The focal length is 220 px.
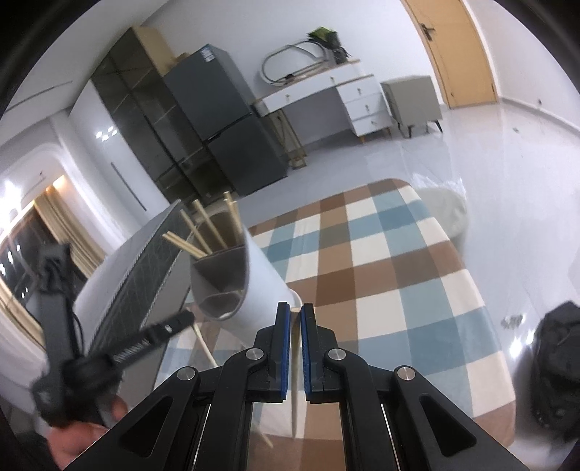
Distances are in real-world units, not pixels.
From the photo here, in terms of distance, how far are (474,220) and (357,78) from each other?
139.5cm

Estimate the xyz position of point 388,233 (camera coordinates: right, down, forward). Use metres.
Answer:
(0.162, -0.033, 0.367)

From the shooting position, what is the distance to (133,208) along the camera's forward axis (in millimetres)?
2168

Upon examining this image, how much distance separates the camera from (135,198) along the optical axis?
81.85 inches

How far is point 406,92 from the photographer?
1.161 metres

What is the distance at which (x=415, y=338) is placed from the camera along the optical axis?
223 mm

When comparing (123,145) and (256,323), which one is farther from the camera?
(123,145)

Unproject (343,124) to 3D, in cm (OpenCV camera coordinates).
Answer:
(48.9, -130.0, 198.4)

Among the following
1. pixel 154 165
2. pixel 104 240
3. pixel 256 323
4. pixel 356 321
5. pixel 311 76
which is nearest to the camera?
pixel 256 323

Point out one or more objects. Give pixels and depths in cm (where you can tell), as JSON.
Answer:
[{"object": "pale chopstick", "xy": [295, 380]}, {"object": "dark bag", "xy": [558, 366]}, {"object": "holder", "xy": [246, 282], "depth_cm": 23.2}, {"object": "white desk", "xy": [315, 85], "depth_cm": 135.7}]

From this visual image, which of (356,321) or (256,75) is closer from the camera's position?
(356,321)

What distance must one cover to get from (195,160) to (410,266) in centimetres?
209.6

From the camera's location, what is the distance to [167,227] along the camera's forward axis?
101.7 cm

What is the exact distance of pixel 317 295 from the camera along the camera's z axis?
34.3cm

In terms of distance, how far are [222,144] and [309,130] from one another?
92.3 cm

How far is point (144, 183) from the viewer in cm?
197.1

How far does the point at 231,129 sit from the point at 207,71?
56.5cm

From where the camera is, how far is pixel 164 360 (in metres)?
0.382
